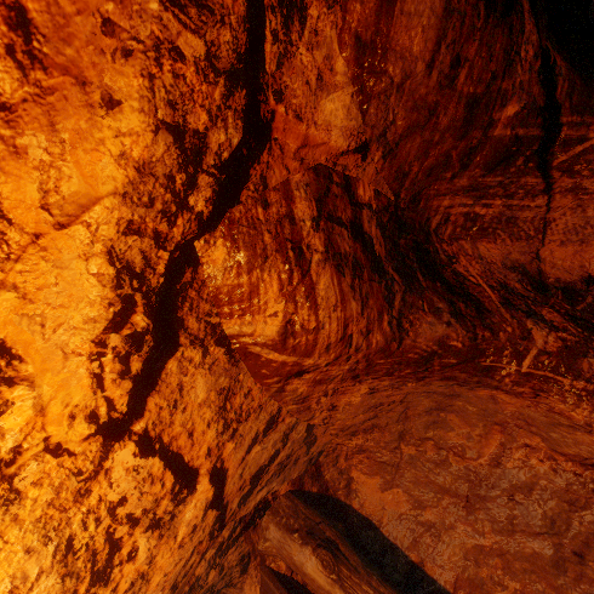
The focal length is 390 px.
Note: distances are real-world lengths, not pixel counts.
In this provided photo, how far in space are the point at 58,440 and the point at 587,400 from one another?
2.11 metres

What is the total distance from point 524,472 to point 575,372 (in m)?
0.70

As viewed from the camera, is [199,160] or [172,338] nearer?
[199,160]

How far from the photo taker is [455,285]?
1944 mm

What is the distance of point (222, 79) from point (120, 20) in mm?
268

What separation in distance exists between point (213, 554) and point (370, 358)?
4.84 feet

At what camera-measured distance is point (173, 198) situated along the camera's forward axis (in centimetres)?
108

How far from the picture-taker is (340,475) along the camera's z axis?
8.77 ft

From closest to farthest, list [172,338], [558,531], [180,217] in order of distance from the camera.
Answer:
1. [180,217]
2. [172,338]
3. [558,531]

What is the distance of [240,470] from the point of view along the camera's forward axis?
201cm

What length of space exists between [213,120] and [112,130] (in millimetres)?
277

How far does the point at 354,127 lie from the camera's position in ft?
4.75

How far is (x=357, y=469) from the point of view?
2.65m

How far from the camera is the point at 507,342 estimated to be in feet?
6.14

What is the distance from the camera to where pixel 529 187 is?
1.86m

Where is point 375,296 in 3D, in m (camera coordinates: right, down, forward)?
(0.33, 0.00, 1.70)

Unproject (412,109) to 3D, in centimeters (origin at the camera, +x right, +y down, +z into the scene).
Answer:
(42, -69, 148)

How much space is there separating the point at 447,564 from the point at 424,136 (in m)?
2.40

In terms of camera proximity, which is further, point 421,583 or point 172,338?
point 421,583

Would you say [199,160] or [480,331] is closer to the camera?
[199,160]

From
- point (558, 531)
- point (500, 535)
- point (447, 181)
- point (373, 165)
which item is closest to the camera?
point (373, 165)

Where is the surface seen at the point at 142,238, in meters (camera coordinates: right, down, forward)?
(-0.44, -0.17, 1.07)

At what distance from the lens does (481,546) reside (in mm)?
2331
